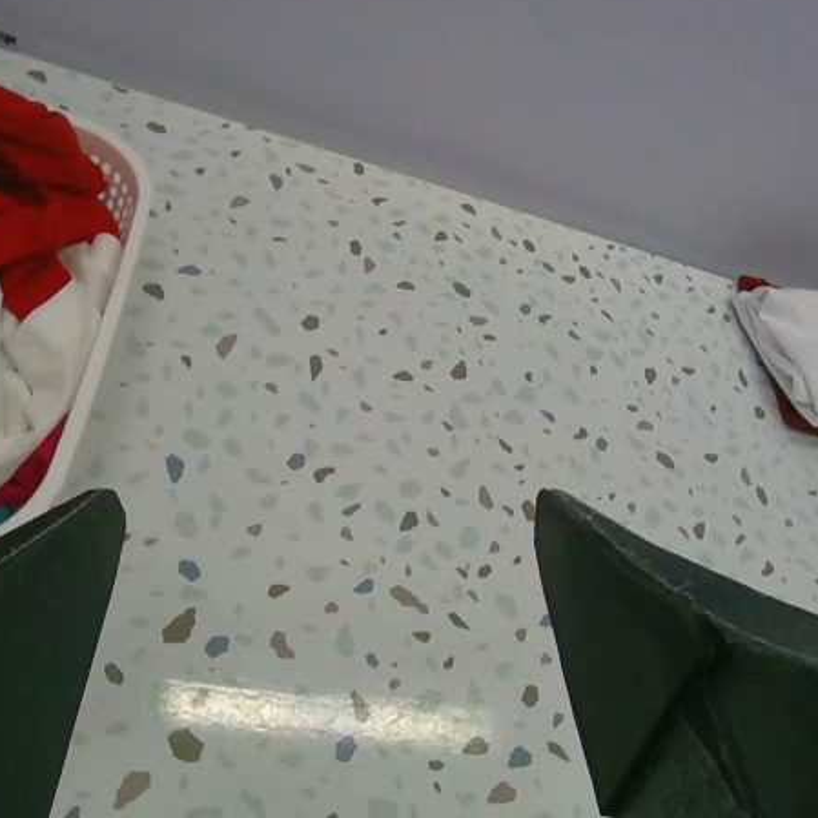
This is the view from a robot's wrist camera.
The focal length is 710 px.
Q1. hmm, the white cloth located at (8, 379)... left of my hand or right?
A1. left

Q2. How far should I advance the hand so its fingertips are level with the white cloth located at (8, 379) in centimeters? A rough figure will do. Leave out the unit.
A2. 19

